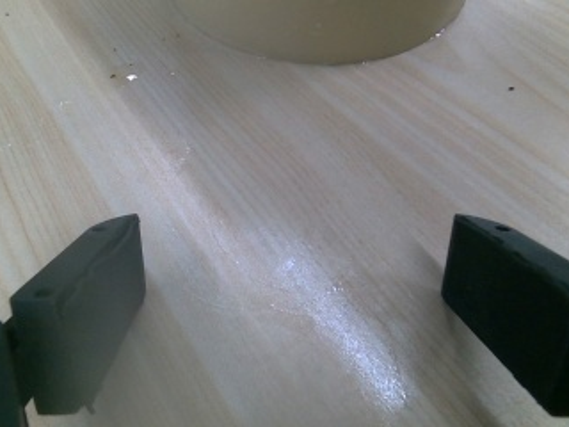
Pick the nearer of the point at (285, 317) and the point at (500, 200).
The point at (285, 317)
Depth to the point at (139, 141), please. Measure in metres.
0.125 meters
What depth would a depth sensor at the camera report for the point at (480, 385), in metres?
0.094 meters
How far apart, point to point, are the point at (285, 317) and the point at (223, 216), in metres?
0.034 meters
